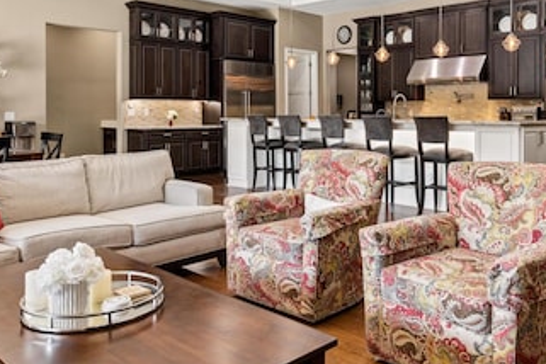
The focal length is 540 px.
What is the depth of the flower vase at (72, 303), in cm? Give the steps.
Endpoints: (69, 283), (69, 330)
Real size ≈ 15.6 cm
Size in pixels = 330 - 283 = 47 px
Distance from the camera = focal length × real size / size in pixels = 540 × 15.6 / 47 = 179.2 cm
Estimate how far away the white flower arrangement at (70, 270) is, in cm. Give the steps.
Endpoints: (35, 278), (103, 261)
Real size ≈ 23.1 cm
Size in pixels = √((103 - 35)² + (278 - 261)²) = 70 px
Distance from the camera = focal length × real size / size in pixels = 540 × 23.1 / 70 = 178.2 cm
